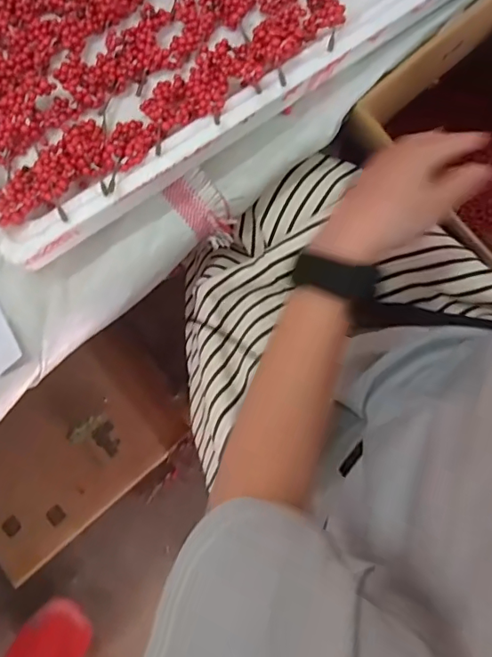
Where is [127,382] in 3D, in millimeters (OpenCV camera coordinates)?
(-223, 88, 938)

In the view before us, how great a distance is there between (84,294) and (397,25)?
379 mm

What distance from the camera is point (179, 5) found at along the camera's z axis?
43.5 cm

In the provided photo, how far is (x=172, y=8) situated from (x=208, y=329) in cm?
31.6

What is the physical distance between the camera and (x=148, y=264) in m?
0.457

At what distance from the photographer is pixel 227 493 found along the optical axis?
0.334 metres

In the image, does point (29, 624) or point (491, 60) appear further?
point (29, 624)

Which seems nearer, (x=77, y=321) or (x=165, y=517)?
(x=77, y=321)

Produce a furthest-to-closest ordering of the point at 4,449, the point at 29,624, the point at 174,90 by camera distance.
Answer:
the point at 29,624 → the point at 4,449 → the point at 174,90

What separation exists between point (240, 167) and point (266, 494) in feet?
0.893

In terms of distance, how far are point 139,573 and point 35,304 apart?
74.3 centimetres

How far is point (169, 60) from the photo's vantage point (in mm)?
428

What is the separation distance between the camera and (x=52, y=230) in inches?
15.29

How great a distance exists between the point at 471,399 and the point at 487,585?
0.105 m

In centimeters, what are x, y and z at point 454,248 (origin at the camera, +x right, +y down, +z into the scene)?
(17.9, -7.6, 45.9)

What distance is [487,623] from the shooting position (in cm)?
15.1

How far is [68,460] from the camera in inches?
34.79

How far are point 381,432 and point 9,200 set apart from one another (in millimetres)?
325

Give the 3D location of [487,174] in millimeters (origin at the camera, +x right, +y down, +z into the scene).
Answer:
(158, -105, 340)

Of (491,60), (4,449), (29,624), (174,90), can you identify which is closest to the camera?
(174,90)

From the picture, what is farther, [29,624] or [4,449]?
[29,624]

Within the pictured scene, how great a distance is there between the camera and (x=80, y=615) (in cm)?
99.2

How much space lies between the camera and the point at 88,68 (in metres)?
0.420
